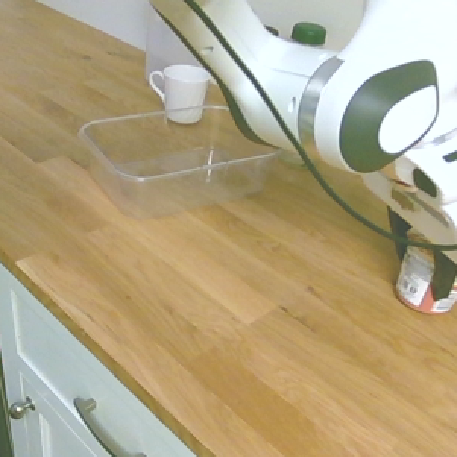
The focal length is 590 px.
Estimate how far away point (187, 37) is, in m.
0.469
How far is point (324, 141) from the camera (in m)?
0.486
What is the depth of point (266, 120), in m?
0.529
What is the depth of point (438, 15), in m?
0.474
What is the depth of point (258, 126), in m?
0.542
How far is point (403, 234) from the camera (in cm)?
69.6
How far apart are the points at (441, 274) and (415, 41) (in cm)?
26.4
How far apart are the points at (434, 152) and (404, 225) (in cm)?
16.0
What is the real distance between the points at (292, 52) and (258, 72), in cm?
3.5
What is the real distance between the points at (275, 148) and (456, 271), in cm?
24.2
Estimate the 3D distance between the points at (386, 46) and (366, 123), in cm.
6.7
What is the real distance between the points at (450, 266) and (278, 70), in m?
0.276
